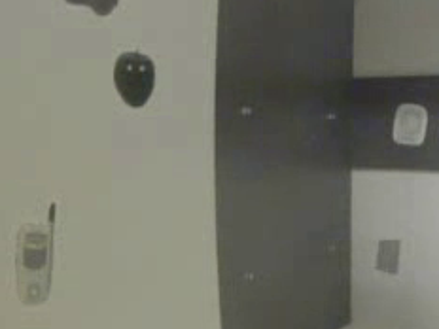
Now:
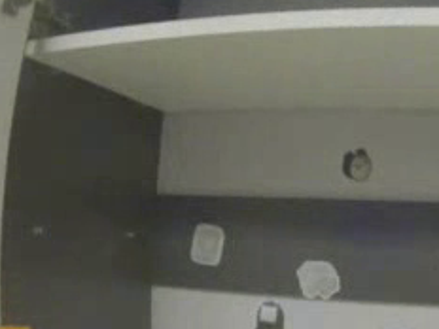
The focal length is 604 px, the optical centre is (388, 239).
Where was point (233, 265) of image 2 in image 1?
[437, 144]
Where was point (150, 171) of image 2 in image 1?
[345, 53]
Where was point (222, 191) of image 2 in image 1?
[421, 71]
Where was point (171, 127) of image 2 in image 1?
[363, 11]
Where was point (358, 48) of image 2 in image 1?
out of view
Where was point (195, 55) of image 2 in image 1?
out of view
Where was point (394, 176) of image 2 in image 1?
out of view
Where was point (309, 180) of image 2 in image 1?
out of view
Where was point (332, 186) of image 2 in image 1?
out of view
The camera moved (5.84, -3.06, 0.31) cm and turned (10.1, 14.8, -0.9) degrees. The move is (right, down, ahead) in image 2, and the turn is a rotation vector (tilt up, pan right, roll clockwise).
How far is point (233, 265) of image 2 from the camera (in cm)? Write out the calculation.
In image 1: (437, 144)
Lens distortion: too large to triangulate
Estimated depth ≈ 66.9 cm
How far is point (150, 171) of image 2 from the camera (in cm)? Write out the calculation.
In image 1: (345, 53)
Lens distortion: too large to triangulate
Estimated depth ≈ 66.0 cm
